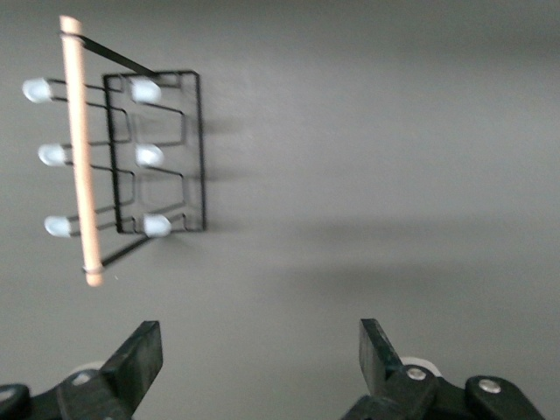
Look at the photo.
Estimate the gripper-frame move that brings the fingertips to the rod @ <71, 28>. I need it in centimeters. 17.8 cm to the left, 21.5 cm up, 15.4 cm forward.
